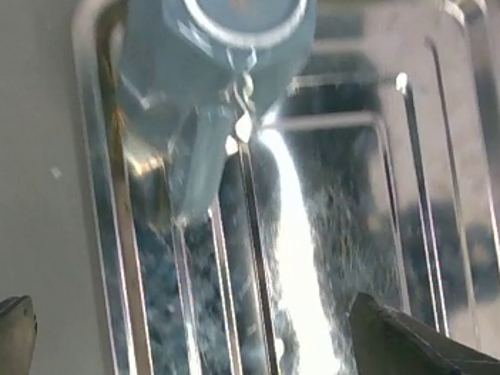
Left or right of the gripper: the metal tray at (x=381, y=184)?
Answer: Right
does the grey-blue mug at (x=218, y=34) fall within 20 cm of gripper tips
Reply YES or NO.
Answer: YES
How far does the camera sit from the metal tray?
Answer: 32.6 cm
